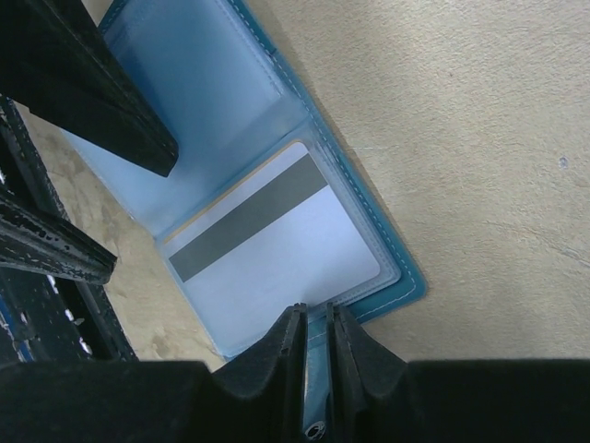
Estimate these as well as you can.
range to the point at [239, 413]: 4.5 centimetres
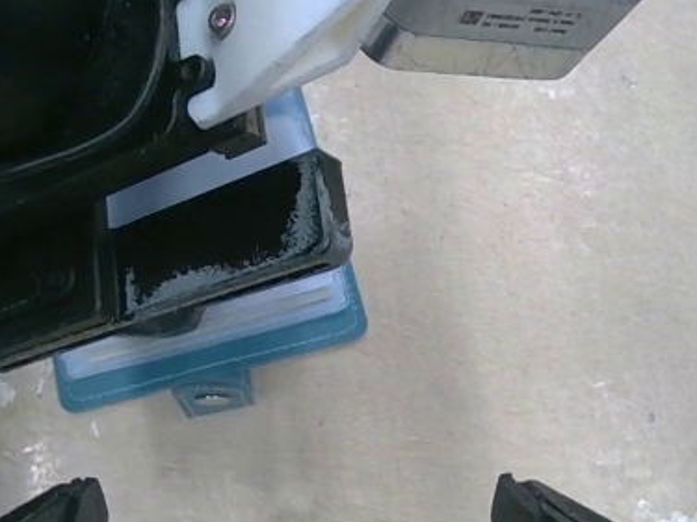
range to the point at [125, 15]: 14.2 centimetres
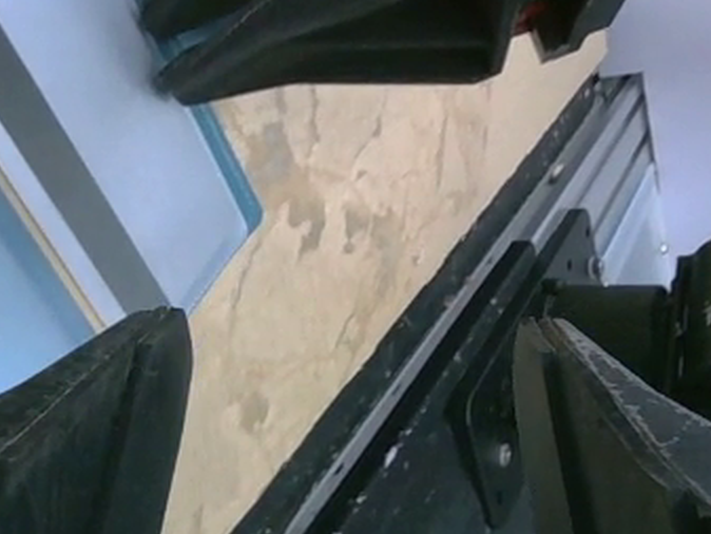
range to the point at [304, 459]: 30.5 centimetres
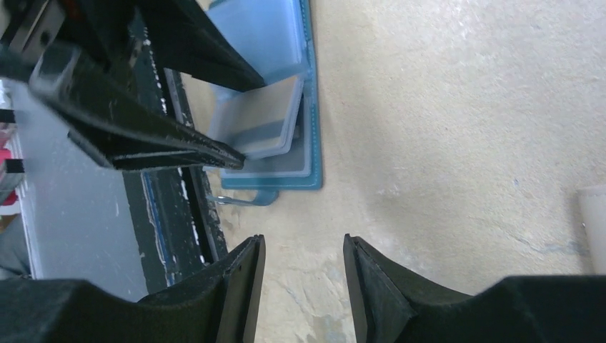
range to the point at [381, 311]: 7.5 centimetres
